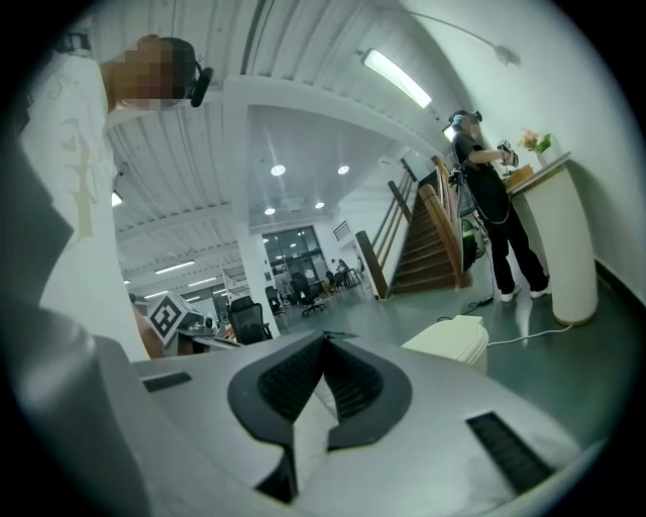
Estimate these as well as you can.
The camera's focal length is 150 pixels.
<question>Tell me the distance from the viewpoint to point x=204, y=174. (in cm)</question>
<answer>177 centimeters.</answer>
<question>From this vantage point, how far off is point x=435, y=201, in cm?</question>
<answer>154 centimeters.</answer>
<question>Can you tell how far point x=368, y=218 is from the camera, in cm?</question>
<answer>326 centimeters.</answer>
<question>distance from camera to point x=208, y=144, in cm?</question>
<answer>138 centimeters.</answer>
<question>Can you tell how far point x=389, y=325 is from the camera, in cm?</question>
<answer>158 centimeters.</answer>
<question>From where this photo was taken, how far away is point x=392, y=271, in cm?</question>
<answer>299 centimeters.</answer>
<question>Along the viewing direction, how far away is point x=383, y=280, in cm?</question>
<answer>275 centimeters.</answer>
